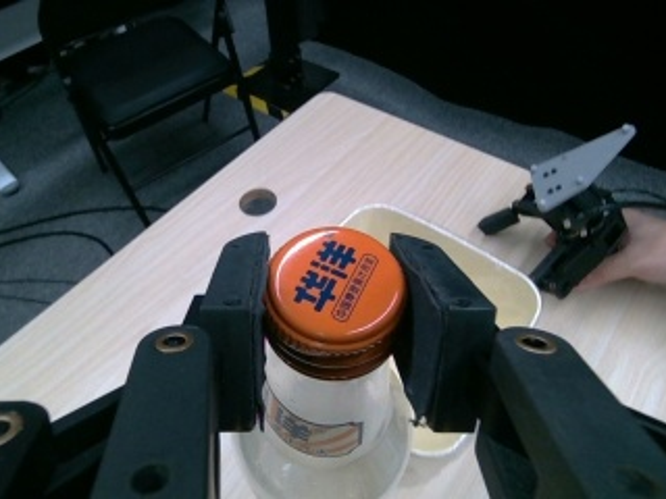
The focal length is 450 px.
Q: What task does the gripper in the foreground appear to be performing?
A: The gripper appears to be grasping a bottle by its cap.
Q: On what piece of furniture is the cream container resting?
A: On the wooden table.
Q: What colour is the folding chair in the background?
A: The folding chair is black.
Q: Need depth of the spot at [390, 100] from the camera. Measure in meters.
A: 1.617 m.
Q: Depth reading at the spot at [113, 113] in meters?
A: 1.051 m.
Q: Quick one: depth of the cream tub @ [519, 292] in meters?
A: 0.341 m.
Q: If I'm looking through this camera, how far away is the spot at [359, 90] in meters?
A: 1.660 m.
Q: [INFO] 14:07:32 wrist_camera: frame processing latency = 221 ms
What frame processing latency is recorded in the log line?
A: 221 ms
